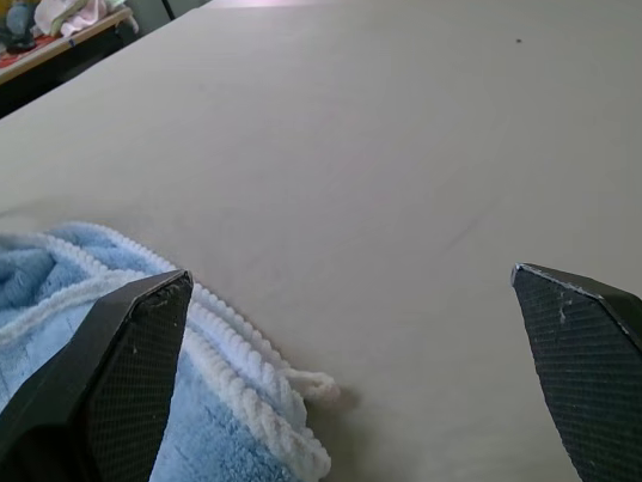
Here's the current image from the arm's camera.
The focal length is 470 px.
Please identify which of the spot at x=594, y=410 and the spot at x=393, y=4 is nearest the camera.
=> Pretty sure it's the spot at x=594, y=410.
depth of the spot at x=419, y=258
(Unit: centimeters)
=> 20.1 cm or so.
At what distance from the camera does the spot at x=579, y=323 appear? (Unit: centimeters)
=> The spot at x=579, y=323 sits about 7.9 cm away.
